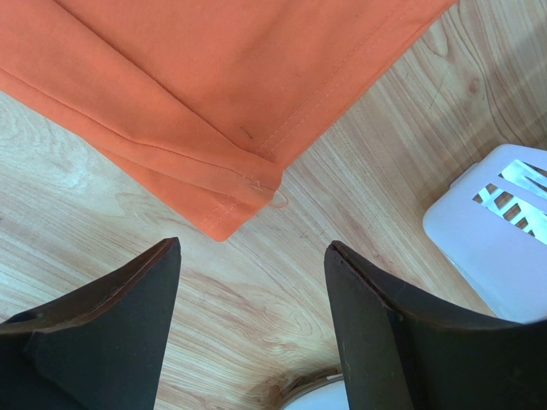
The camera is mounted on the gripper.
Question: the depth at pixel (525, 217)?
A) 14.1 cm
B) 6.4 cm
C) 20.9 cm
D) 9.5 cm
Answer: C

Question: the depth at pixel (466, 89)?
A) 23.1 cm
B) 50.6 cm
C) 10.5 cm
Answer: A

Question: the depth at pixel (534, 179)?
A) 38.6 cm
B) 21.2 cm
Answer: B

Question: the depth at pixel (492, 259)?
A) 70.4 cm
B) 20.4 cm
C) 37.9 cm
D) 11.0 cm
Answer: B

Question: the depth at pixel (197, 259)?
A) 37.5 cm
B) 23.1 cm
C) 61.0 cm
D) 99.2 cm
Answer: B

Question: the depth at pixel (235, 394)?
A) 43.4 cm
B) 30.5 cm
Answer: B

